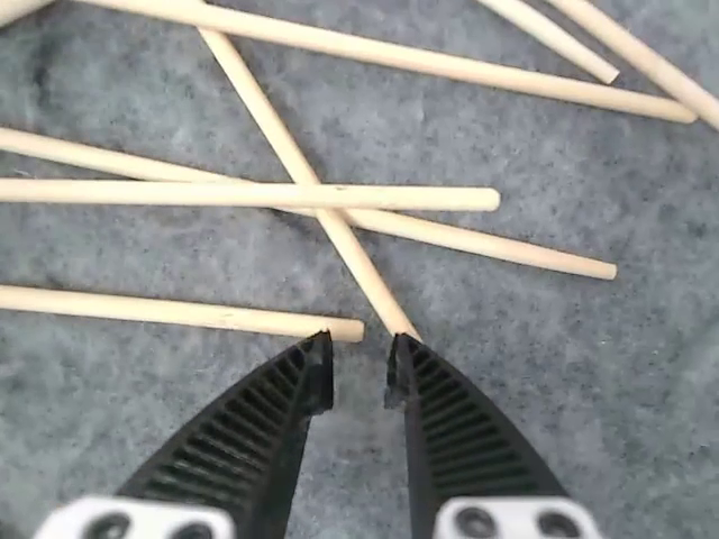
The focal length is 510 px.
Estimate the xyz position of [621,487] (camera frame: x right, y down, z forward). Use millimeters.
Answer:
(67, 58, 135)

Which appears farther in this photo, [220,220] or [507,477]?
[220,220]

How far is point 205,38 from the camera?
137 mm

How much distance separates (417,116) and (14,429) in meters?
0.133

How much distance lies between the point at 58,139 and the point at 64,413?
2.80 inches

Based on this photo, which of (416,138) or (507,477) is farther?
(416,138)

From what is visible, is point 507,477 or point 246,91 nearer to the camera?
point 507,477

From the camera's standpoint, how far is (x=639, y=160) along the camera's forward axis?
14.5 cm

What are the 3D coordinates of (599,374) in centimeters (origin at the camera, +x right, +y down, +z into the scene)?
(6.2, 2.8, 13.8)

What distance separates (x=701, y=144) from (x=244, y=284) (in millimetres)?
136

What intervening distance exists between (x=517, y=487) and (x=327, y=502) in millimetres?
64

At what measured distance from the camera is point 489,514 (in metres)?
0.074

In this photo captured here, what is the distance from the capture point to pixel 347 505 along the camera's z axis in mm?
130

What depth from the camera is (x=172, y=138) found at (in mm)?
136

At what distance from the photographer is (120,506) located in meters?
0.073

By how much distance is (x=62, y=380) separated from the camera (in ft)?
0.423

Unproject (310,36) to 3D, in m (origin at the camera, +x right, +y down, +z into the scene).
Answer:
(-0.016, -0.063, 0.137)

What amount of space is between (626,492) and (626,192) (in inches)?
3.22

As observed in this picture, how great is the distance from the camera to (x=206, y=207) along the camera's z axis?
13.5cm

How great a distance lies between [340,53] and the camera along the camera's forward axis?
5.46 inches

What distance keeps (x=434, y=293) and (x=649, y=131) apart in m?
0.079
